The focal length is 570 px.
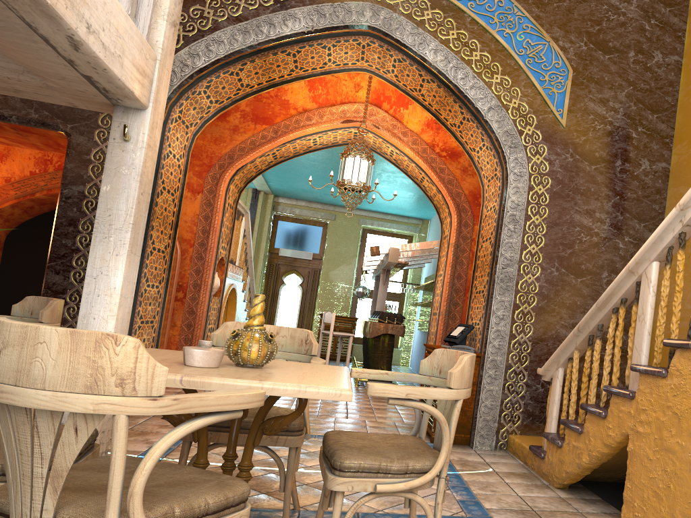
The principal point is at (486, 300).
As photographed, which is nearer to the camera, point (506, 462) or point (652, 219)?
point (506, 462)

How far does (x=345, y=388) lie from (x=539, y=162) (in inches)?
194

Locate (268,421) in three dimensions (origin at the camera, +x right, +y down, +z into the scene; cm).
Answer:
(-95, 54, 256)

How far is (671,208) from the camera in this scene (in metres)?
6.92

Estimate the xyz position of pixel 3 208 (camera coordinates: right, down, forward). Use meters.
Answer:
(-6.83, -1.29, 8.13)

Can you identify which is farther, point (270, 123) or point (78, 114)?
point (270, 123)

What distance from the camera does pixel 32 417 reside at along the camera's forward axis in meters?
3.88

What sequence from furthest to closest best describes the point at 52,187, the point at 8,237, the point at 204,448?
the point at 8,237, the point at 52,187, the point at 204,448

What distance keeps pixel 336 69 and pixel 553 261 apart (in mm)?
3614

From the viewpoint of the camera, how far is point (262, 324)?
8.68ft

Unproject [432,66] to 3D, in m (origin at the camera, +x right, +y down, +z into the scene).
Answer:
(-0.62, -2.59, 6.37)

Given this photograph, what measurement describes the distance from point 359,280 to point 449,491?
13.1 meters

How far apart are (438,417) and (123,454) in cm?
133

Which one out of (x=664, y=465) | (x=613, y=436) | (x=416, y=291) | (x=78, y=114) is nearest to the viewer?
(x=664, y=465)

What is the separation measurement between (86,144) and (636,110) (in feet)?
19.4

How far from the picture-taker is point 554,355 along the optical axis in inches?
213

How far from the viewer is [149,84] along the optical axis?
12.2 ft

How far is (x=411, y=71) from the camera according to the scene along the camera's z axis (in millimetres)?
6712

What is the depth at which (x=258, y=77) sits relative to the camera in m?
6.56

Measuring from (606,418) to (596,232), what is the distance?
121 inches

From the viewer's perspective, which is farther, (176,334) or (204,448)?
(176,334)

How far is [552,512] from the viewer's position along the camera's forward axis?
433 centimetres

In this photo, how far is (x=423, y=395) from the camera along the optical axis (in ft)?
8.48
